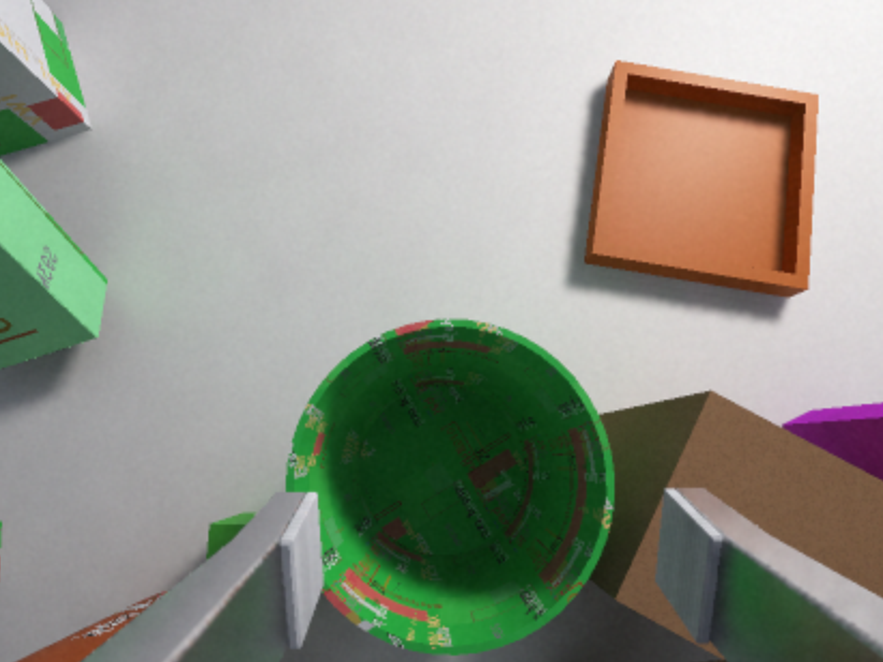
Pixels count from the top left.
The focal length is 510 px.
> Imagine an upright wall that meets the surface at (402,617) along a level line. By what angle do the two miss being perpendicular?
86 deg
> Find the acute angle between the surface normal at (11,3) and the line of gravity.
90 deg
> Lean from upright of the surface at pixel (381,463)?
90 deg
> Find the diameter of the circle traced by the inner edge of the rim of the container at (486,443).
9.2 cm
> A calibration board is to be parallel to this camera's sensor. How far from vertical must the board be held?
76 deg
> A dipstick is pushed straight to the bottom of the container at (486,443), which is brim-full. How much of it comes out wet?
9.0 cm
